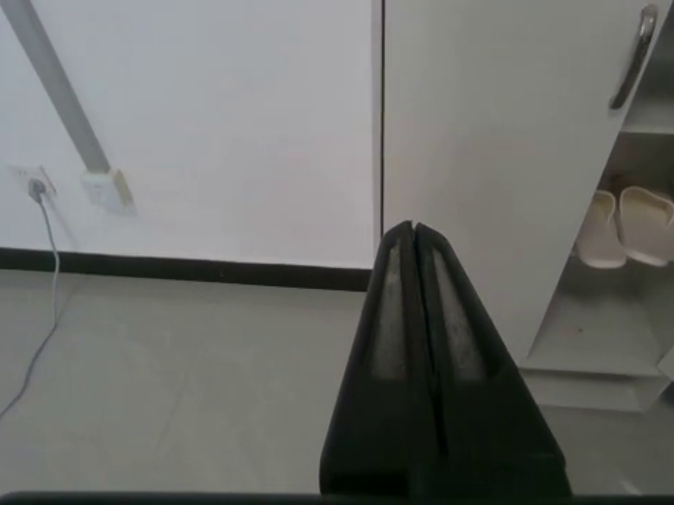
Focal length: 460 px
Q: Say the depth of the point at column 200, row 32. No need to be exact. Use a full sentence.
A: The camera sees the point at column 200, row 32 at a depth of 739 mm.
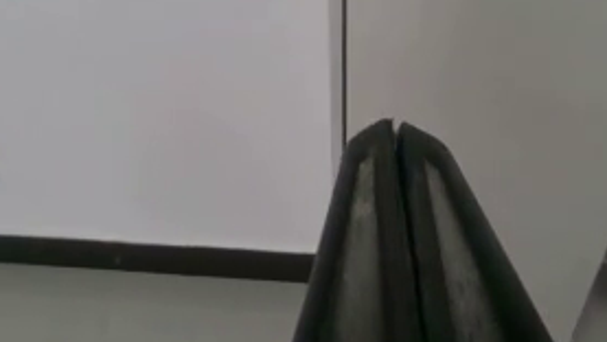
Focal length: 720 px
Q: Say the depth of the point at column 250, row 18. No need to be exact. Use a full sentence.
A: The camera sees the point at column 250, row 18 at a depth of 854 mm.
